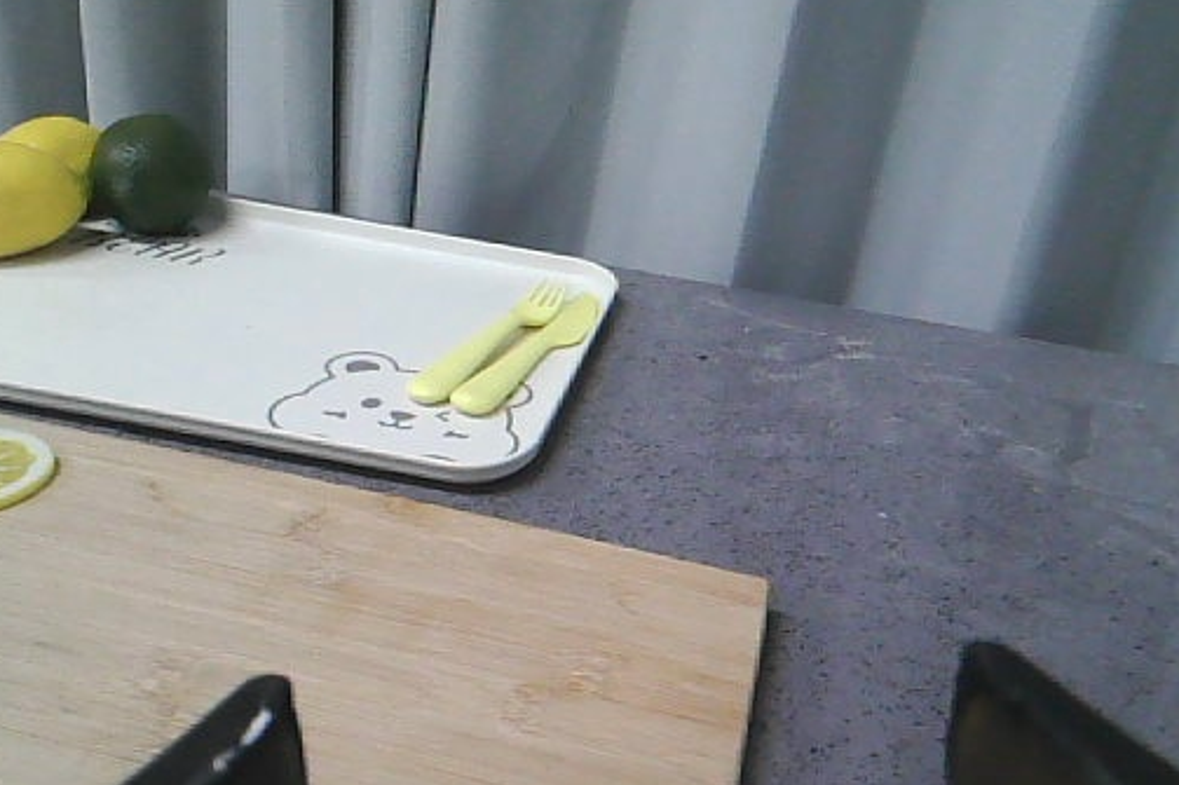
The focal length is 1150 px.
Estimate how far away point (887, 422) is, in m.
0.59
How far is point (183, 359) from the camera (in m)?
0.56
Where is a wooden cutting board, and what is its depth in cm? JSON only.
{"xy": [523, 701], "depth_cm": 35.8}
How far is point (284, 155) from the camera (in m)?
0.77
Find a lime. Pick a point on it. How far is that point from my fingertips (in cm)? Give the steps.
Where the fingertips would meet: at (643, 746), depth ≈ 11.7 cm
Lime: at (148, 169), depth ≈ 66.5 cm
Ahead = object depth − fingertip depth = 66.5 − 11.7 = 54.8 cm
Right of the fingertips ≈ -26.9 cm
Down from the fingertips ≈ -18.1 cm
Straight-line distance = √(ahead² + right² + down²) = √(54.8² + (-26.9)² + (-18.1)²) = 63.7 cm
